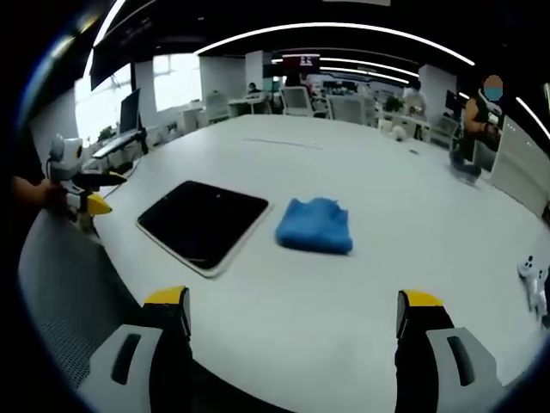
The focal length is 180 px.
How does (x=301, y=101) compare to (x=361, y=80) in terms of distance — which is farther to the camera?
(x=361, y=80)

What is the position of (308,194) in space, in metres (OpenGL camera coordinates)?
(0.042, 0.030, -0.330)

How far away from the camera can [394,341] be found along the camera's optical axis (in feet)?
0.403

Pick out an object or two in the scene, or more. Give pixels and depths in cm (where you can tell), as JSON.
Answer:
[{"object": "mirror", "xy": [204, 223]}, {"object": "cloth", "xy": [315, 225], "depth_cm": 23.2}]

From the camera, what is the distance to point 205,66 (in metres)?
3.926

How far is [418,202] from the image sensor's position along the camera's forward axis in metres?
0.311

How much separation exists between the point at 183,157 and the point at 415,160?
0.825 meters

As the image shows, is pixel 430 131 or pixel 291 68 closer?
pixel 430 131

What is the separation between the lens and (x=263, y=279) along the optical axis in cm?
19.3

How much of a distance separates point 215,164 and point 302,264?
37.0cm

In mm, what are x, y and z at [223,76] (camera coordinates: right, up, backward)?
(-2091, 4498, -4588)

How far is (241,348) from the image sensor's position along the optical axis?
0.129 m

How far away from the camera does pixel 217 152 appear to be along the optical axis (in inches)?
20.91

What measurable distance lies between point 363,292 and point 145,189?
0.510 m

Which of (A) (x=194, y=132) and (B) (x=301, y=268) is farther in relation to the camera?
(A) (x=194, y=132)

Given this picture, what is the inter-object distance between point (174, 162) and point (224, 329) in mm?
544

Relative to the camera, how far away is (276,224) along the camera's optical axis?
0.267 metres

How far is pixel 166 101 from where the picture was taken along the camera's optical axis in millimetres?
3461
